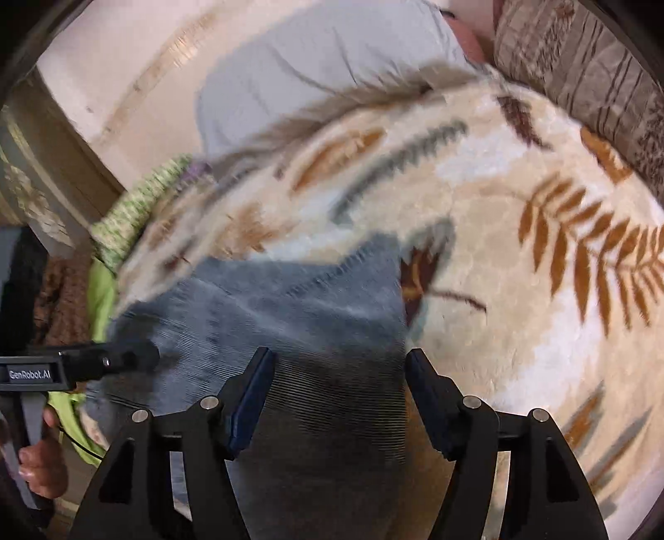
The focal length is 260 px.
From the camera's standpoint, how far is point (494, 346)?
11.1 cm

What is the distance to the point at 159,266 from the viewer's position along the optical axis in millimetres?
417

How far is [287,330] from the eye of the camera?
0.460 ft

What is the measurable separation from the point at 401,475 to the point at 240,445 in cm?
7.8

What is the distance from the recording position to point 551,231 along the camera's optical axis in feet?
0.41

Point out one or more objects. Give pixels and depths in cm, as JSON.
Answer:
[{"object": "pale grey pillow", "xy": [315, 74], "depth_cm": 36.2}]

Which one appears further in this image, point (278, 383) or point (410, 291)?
point (410, 291)

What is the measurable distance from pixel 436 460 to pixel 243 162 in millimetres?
566

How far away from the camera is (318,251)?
217mm

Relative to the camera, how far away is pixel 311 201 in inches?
11.30

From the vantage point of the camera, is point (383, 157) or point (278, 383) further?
point (383, 157)

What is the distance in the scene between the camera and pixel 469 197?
0.18 metres

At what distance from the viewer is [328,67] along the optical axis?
35.1 cm

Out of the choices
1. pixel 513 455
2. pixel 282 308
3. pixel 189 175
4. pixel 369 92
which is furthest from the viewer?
pixel 189 175

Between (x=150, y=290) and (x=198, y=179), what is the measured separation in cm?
42.8

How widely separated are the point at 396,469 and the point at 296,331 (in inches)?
3.54

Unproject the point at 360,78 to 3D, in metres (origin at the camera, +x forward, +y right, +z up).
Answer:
(0.347, 0.044, 0.370)

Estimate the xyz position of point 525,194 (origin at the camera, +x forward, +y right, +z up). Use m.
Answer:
(0.153, 0.150, 0.072)
